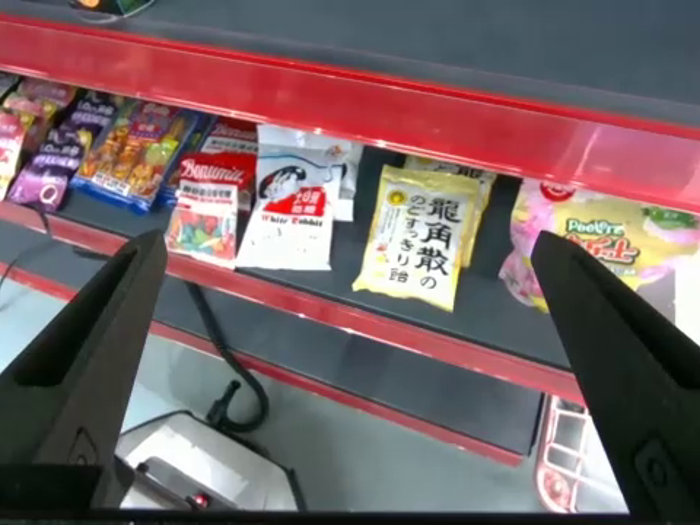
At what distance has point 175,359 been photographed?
1182 mm

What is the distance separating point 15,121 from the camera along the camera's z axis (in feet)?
2.60

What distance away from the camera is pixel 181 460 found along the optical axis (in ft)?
2.43

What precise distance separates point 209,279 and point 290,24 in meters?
0.49

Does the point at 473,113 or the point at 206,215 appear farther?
the point at 206,215

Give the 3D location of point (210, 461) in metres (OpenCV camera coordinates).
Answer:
(-0.229, 0.325, 0.754)

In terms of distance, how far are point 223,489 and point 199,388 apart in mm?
471

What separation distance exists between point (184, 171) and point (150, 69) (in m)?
0.44

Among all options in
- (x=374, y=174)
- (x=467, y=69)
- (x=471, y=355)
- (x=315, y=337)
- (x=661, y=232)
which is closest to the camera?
(x=467, y=69)

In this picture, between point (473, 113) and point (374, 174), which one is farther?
point (374, 174)

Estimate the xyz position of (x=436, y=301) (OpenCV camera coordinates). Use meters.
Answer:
(0.108, 0.050, 0.625)

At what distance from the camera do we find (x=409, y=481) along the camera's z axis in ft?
3.40

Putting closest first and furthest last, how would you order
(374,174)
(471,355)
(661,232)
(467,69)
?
(467,69) → (661,232) → (471,355) → (374,174)

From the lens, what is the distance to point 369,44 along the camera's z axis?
253 mm

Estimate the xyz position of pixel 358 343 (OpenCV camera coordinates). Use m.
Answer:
(0.012, 0.177, 1.047)

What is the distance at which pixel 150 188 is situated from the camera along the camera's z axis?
712 millimetres

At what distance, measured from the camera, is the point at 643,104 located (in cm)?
22.5

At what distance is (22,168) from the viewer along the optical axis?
0.79 meters

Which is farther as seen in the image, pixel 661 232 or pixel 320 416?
pixel 320 416

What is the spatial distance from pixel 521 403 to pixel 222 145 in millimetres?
764

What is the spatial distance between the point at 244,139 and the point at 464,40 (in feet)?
1.88

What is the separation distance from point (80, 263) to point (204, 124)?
2.133 ft

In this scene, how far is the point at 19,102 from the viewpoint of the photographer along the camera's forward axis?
82.3 cm
